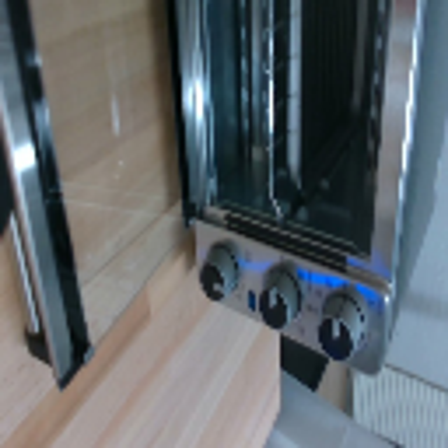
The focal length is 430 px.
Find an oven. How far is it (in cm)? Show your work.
Pixel: (295, 117)
Endpoints: (183, 187), (404, 187)
Apparent size = 404 − 183 = 221 px
True size ≈ 20.5 cm
Depth = focal length × true size / apparent size = 430 × 20.5 / 221 = 39.9 cm
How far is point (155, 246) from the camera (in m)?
0.422
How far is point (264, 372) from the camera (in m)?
0.746
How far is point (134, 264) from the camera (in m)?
0.399
